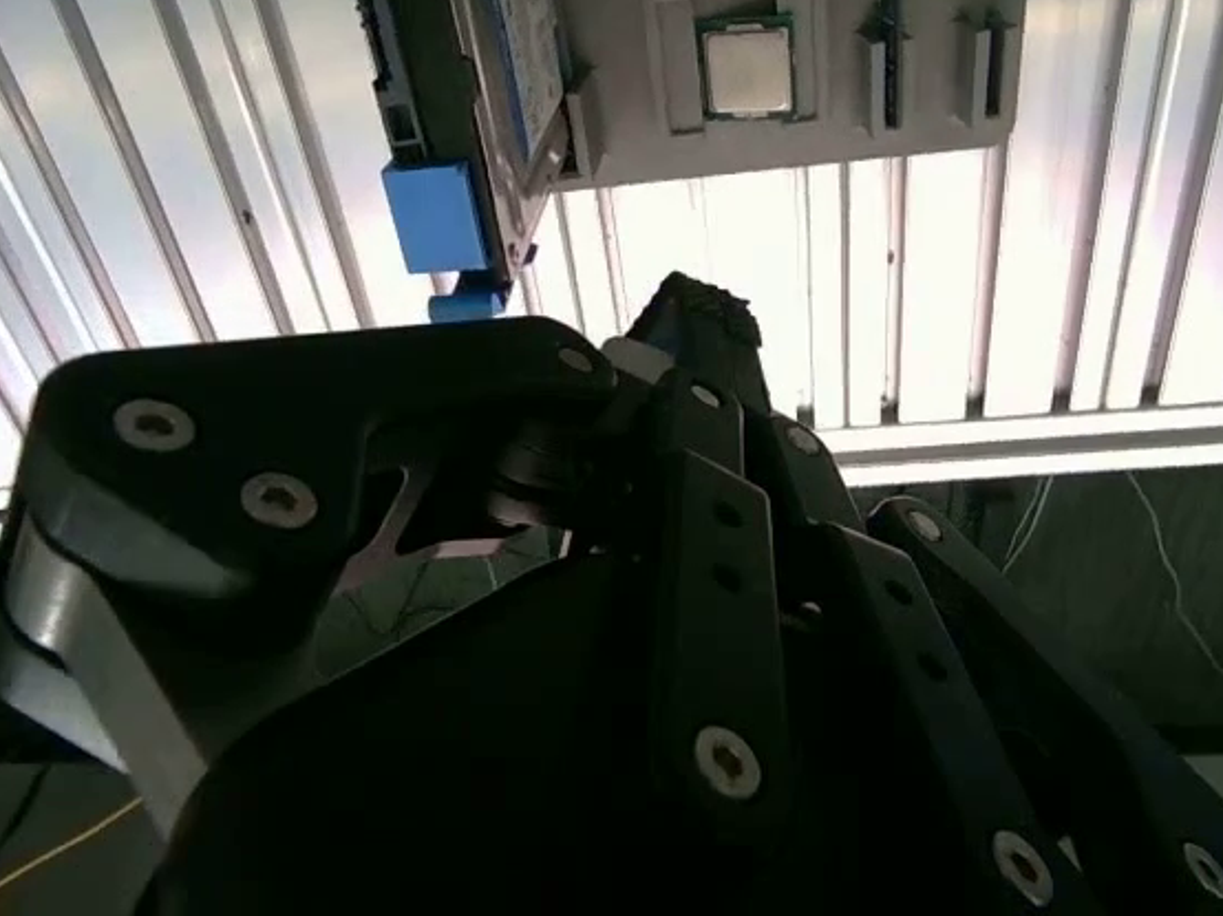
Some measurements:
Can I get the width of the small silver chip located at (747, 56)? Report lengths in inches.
Roughly 1.3 in.

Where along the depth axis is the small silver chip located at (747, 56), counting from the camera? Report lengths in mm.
Roughly 321 mm.

